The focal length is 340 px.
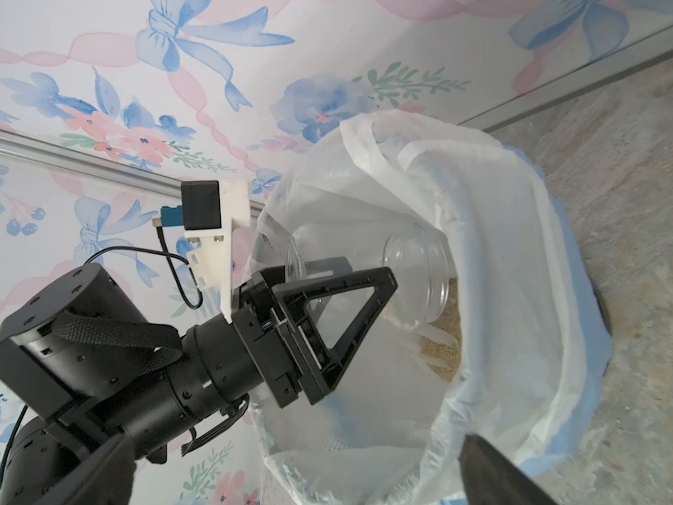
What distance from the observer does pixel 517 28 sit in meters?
0.368

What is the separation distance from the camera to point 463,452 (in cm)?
9.9

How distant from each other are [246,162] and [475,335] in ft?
1.914

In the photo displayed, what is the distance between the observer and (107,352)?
0.578 feet

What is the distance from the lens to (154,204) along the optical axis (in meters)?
0.714

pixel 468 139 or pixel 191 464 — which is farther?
pixel 191 464

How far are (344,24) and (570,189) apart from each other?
0.939 ft

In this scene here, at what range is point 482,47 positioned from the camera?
0.391 metres

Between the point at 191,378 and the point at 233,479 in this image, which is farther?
the point at 233,479

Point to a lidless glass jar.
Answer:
(421, 275)

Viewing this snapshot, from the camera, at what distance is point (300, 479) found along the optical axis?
0.219m

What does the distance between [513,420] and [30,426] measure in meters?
0.287

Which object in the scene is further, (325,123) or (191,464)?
(191,464)

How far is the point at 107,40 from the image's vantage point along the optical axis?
1.240 feet

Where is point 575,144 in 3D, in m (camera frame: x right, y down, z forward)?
(0.248, -0.106, 0.390)

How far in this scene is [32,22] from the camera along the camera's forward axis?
35.1 cm

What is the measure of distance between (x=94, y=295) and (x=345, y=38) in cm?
34.6

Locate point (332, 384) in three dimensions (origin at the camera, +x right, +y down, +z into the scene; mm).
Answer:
(-4, 74, 202)
